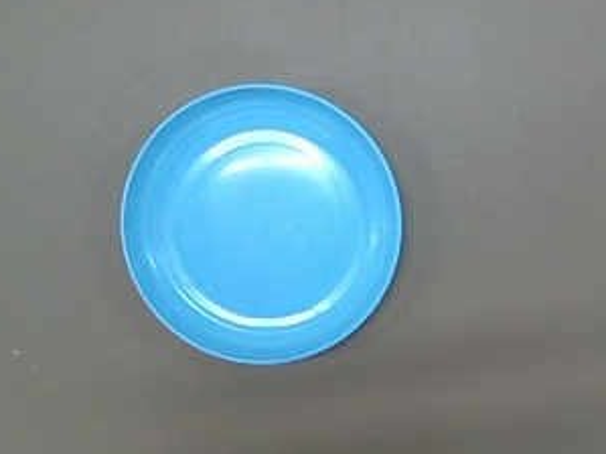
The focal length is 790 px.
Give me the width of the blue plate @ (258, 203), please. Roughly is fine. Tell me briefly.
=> I'd say 0.20 m.
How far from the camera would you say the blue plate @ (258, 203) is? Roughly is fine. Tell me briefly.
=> Somewhere near 0.57 m.
